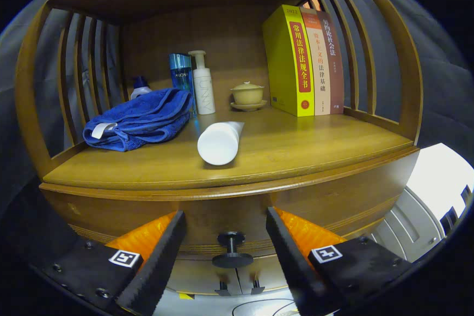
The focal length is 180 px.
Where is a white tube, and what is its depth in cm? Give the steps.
Location: (220, 142)
Edges: (198, 137), (239, 146)
Apparent size = sqrt((239 - 198)^2 + (146 - 137)^2) = 42 px
Physical size ≈ 3.9 cm
Depth = focal length * physical size / apparent size = 180 * 3.9 / 42 = 16.7 cm
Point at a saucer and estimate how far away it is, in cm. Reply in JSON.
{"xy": [248, 107], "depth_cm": 41.6}
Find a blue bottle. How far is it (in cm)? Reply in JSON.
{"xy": [180, 74], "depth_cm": 39.3}
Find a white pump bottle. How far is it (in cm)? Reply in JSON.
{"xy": [203, 83], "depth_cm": 42.5}
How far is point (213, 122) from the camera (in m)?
0.355
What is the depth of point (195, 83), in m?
0.423
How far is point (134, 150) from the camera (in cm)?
24.8
